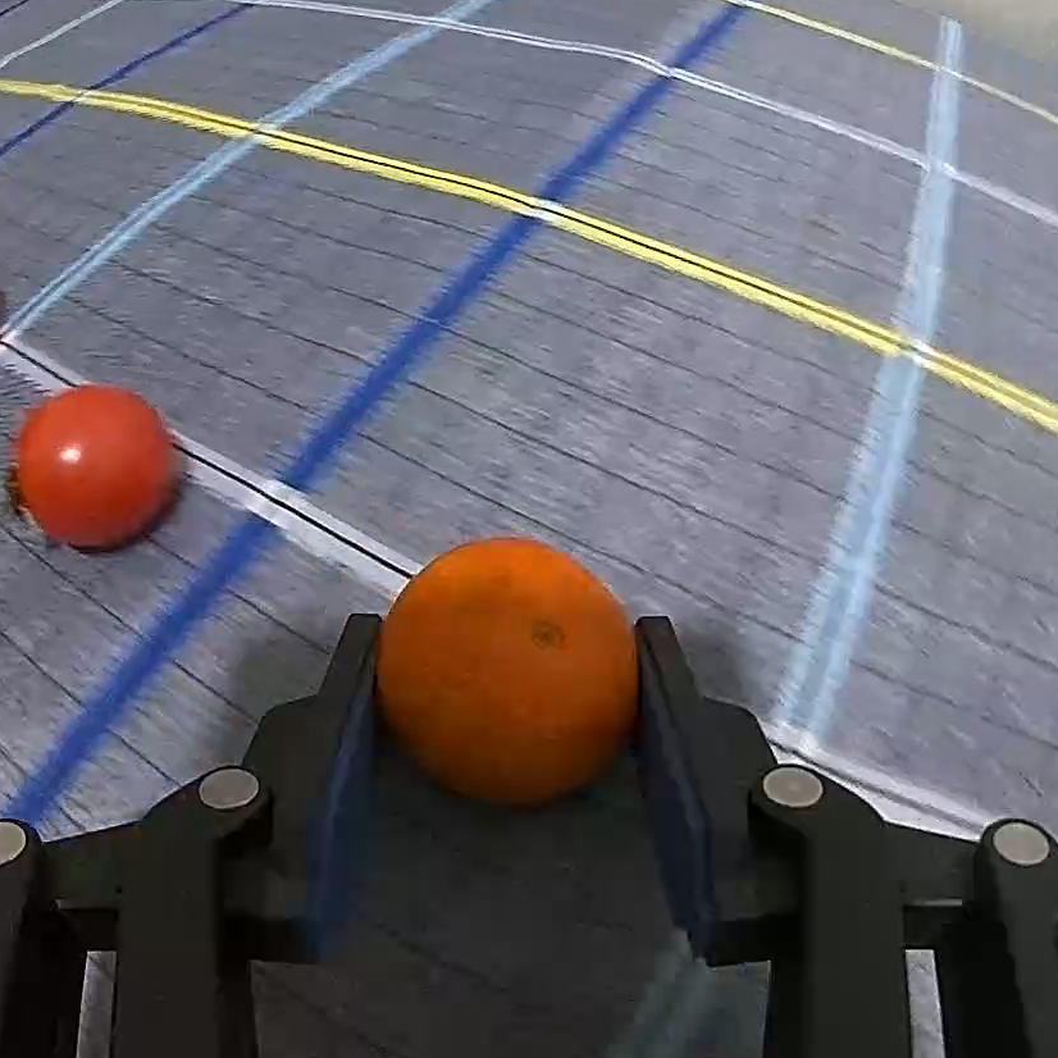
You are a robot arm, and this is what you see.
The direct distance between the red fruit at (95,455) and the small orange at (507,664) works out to 3.2 in.
